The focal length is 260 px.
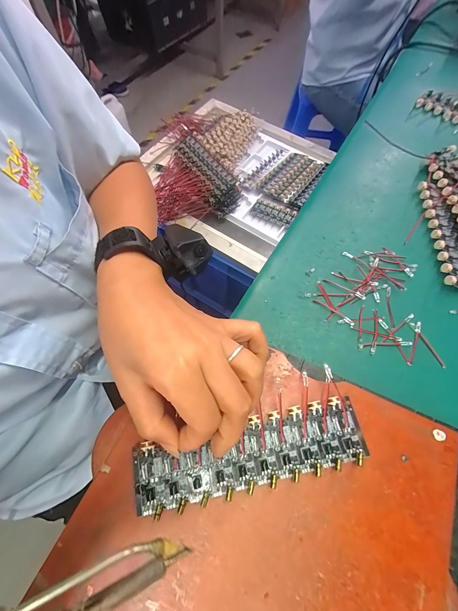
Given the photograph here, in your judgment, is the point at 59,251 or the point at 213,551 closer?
the point at 213,551

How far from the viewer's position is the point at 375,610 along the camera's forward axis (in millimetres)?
152

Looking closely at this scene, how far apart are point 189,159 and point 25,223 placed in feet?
1.51

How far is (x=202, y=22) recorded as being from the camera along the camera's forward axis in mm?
1562

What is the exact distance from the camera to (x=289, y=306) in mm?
277

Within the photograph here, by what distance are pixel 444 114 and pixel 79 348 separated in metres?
0.61

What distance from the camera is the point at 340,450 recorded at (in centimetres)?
18.5

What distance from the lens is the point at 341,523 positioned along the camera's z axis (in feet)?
0.56

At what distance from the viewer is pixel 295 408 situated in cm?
19.3

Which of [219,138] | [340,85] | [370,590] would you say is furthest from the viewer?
[340,85]

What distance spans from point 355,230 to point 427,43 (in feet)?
1.60

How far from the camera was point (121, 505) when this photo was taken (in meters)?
0.17

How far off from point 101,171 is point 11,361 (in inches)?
7.62

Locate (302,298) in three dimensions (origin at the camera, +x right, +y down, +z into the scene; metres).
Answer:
(0.080, -0.008, 0.281)

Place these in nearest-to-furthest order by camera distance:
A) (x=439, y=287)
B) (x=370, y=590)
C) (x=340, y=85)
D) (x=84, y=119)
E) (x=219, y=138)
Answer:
(x=370, y=590)
(x=84, y=119)
(x=439, y=287)
(x=219, y=138)
(x=340, y=85)

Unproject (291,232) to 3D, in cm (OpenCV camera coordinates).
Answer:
(7.7, -9.0, 31.6)

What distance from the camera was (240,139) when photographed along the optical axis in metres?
0.61

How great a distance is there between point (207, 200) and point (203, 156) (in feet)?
0.30

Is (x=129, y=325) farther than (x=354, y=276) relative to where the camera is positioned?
No

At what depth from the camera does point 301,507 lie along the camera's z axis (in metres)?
0.17

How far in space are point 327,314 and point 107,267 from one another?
0.21m

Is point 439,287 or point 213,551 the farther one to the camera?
point 439,287

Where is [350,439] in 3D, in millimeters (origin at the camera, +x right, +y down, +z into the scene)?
(89, 98, 187)
